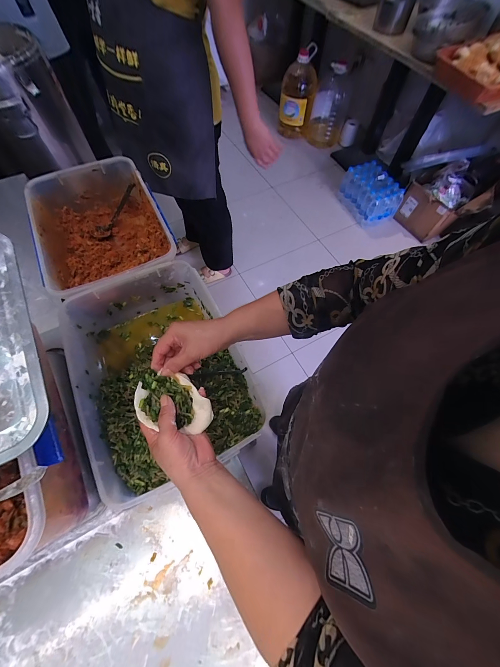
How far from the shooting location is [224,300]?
1.781 meters

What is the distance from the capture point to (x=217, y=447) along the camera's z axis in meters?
0.476

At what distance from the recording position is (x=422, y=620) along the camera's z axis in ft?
0.457

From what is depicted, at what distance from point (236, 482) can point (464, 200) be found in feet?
7.349

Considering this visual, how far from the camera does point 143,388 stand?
0.377m

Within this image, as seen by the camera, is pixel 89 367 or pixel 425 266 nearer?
pixel 425 266

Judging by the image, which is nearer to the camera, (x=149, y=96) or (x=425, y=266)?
(x=425, y=266)

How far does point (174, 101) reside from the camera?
2.956ft

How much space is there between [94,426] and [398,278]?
1.712ft

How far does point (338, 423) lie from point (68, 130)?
1709mm

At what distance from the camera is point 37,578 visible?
42.8 centimetres

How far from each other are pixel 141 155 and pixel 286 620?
51.70 inches

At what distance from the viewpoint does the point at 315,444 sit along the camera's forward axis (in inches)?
9.70

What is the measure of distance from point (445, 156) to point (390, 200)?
0.354 metres

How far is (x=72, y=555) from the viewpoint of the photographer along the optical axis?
0.441 metres

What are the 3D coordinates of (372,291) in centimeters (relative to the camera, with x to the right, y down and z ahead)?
(14.9, -5.0, 32.7)

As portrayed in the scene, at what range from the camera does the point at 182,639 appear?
0.400 m

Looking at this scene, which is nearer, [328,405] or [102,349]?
[328,405]

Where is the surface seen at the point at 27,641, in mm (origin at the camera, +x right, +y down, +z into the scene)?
(-326, 451, 394)

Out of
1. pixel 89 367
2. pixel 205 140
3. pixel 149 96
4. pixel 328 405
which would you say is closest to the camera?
pixel 328 405

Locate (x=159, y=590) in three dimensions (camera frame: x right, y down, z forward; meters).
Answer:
(-0.142, 0.405, 0.423)

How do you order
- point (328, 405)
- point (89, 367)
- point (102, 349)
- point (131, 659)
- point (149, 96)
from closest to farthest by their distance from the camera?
point (328, 405) < point (131, 659) < point (89, 367) < point (102, 349) < point (149, 96)

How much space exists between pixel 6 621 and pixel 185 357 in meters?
0.486
